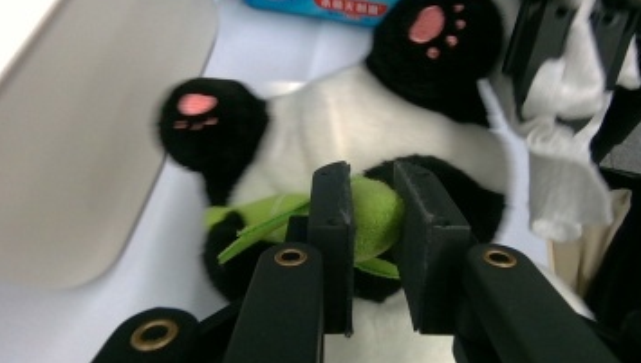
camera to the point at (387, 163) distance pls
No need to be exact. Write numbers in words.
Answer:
Fifteen centimetres.
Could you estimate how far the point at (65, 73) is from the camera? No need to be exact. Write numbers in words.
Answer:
Seventeen centimetres.
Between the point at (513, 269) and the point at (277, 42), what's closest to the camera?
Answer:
The point at (513, 269).
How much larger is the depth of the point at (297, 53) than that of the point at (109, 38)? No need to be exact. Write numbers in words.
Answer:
Thirteen centimetres.
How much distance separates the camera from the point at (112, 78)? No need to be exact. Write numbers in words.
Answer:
Twenty-one centimetres.
